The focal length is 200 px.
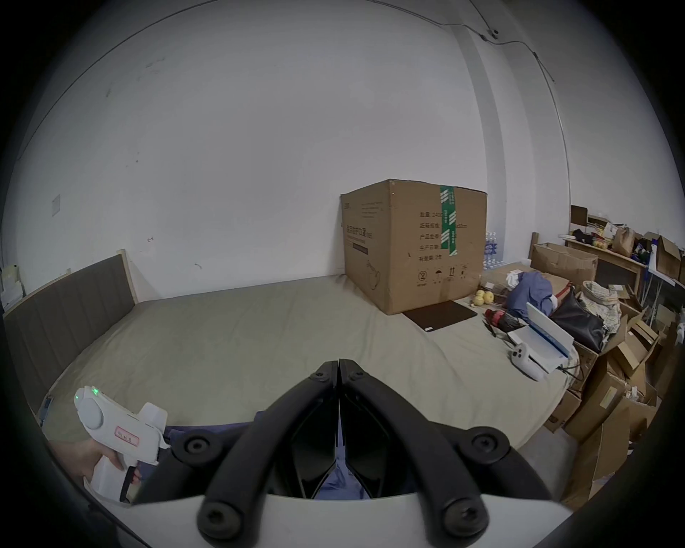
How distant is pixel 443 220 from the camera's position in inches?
27.67

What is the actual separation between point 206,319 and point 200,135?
3.430 ft

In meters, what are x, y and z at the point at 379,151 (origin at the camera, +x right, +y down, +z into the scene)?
(0.236, -0.784, 1.124)

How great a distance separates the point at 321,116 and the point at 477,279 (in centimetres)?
125.0

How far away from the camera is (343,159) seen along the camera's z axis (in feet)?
3.579

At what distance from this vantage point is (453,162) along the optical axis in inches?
50.61

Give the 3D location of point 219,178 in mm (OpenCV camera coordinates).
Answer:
(-699, -546, 935)

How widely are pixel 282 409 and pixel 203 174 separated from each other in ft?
4.267

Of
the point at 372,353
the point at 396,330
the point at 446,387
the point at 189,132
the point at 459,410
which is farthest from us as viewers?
the point at 189,132

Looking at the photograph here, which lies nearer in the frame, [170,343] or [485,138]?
[170,343]

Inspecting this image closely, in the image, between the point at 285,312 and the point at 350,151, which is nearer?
the point at 285,312

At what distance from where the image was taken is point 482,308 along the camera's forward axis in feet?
2.367

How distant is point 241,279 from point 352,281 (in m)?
0.665

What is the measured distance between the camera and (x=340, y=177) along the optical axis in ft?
3.676

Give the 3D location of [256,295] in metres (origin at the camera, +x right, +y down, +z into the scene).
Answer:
(-0.447, 0.109, 0.990)

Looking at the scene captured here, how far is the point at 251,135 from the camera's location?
0.907 meters

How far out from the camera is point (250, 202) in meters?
1.029

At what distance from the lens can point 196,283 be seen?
1.055 meters

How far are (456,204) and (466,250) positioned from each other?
21.0cm

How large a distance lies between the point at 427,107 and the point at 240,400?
6.248 feet

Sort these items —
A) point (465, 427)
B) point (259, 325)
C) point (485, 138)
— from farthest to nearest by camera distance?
point (485, 138), point (259, 325), point (465, 427)

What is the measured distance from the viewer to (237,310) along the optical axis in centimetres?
82.6

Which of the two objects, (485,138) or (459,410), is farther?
(485,138)
